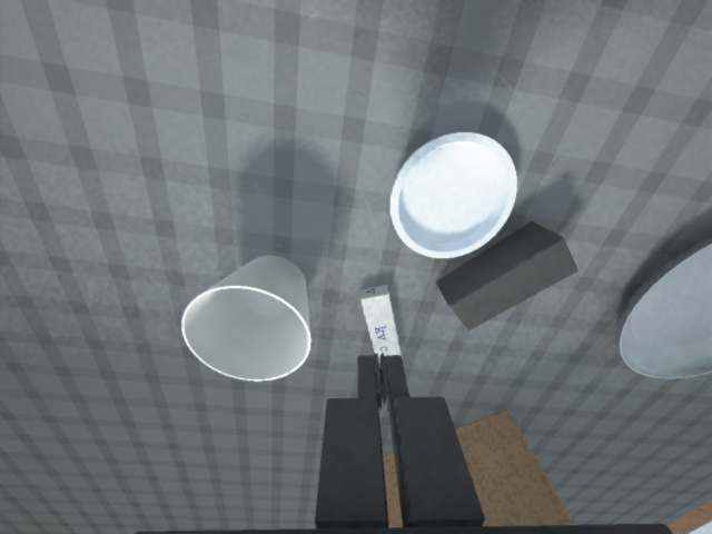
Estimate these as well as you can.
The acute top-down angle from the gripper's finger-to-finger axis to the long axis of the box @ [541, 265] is 38°.
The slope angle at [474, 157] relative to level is 1°.
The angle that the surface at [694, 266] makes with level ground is 0°.
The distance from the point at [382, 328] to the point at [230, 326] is 10.5 cm.
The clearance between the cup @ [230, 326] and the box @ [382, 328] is 3.7 cm.
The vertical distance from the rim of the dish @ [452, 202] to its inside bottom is 0.9 cm.
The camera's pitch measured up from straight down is 28°.
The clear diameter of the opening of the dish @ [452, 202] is 6.4 cm.
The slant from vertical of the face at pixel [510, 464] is 0°.
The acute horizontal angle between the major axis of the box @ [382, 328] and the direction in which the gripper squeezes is 78°.
